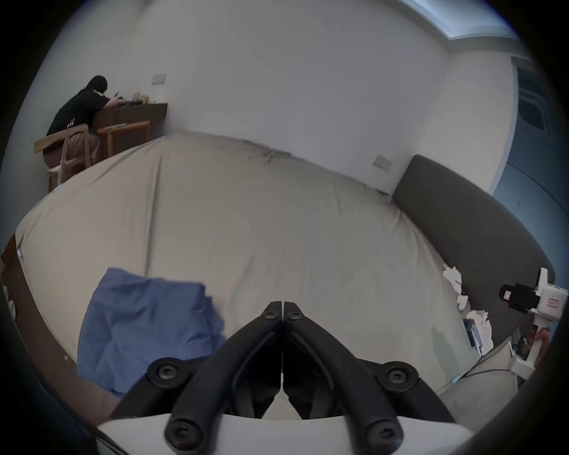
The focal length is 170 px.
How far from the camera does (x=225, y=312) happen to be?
0.249m

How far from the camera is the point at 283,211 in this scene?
1.822 ft

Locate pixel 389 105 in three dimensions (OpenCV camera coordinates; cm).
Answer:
(85.6, -100.0, 95.6)

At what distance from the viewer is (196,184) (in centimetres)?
52.4

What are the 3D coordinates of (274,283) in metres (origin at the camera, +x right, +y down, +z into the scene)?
(-0.021, 0.111, 0.325)

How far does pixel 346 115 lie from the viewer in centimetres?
106.7

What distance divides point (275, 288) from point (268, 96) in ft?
4.375

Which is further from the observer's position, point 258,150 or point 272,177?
point 258,150

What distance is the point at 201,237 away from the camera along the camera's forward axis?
357 millimetres

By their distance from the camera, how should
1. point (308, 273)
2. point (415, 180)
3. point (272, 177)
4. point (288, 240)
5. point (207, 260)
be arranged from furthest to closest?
point (415, 180) > point (272, 177) > point (288, 240) > point (308, 273) > point (207, 260)

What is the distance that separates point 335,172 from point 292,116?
22.32 inches

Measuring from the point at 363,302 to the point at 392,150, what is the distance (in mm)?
1405

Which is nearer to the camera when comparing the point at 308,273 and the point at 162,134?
the point at 308,273

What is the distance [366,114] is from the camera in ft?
3.402

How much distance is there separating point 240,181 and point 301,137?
0.845m

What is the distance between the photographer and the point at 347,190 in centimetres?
99.9

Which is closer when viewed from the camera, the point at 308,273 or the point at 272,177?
the point at 308,273

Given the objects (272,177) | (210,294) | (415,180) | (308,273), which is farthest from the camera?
(415,180)

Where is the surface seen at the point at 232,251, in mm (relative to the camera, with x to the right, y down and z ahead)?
(-115, 52, 355)

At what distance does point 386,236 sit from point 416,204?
2.366ft

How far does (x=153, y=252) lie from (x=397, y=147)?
1.707 meters

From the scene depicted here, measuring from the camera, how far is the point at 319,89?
3.184ft

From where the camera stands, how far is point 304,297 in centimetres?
31.9
